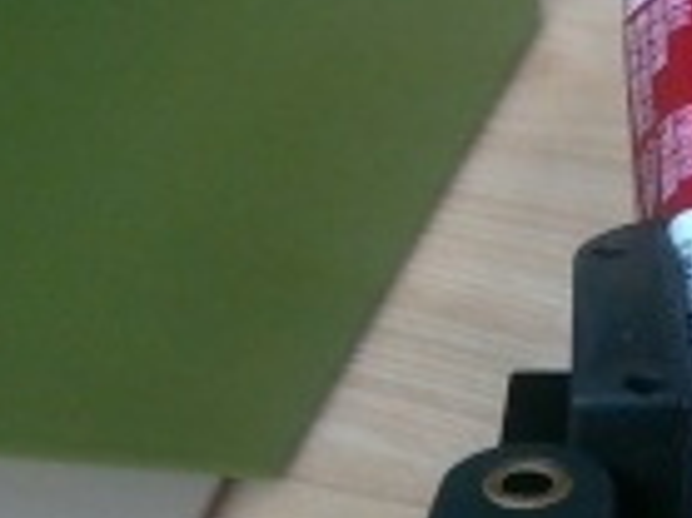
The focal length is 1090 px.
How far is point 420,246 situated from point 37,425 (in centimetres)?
8.9

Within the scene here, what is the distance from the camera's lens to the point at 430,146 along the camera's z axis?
8.11 inches

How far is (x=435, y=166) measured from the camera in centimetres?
21.0

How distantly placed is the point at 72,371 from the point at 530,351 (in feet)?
0.258

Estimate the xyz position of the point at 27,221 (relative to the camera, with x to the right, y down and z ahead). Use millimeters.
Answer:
(-34, -4, 131)

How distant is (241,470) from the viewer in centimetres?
17.6

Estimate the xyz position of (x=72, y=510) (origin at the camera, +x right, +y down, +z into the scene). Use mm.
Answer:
(-35, 34, 156)

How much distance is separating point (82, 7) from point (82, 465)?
61 millimetres

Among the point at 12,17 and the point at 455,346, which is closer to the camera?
the point at 12,17

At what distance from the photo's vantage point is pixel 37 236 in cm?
13.3

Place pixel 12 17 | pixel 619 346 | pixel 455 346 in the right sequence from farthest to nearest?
pixel 455 346 > pixel 12 17 > pixel 619 346

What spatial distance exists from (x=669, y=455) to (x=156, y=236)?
90mm

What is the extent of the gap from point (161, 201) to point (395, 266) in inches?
2.56

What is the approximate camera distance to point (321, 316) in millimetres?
186

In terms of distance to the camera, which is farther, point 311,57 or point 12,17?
point 311,57

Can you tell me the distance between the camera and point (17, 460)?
0.145 metres

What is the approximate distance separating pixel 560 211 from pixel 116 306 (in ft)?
0.300

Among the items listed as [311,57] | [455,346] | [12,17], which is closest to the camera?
[12,17]

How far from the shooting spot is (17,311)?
13.3cm

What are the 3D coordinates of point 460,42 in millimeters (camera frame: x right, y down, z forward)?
(22, -41, 208)

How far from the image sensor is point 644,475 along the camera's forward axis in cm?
7.4

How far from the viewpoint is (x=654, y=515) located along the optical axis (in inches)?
2.93
